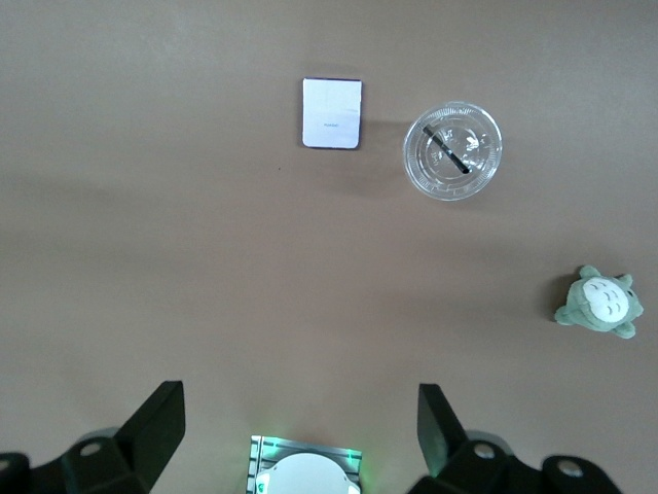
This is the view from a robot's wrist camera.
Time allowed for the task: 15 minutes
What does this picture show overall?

A plain, light brownish-grey surface is seen from above with a few small objects on it and robot parts along the bottom edge.

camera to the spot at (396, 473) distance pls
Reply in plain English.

Looks like 71.5 centimeters.

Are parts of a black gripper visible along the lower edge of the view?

Yes, they are.

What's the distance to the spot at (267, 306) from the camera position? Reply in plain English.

It's 62.3 centimeters away.

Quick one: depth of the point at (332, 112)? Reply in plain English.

I'd say 52.0 centimeters.

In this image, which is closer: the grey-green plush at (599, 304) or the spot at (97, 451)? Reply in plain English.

It's the spot at (97, 451).

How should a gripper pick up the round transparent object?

Grip it gently by the rim and keep it level, since it may be breakable and has something in it.

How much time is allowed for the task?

The task is allowed 15 minutes.

